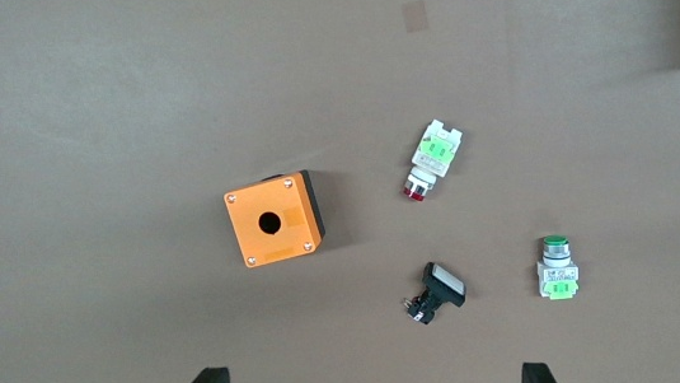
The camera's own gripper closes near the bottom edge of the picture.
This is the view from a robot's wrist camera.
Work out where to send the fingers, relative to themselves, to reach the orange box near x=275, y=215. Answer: 4.9 in to the left, 0.3 in up and 12.9 in forward
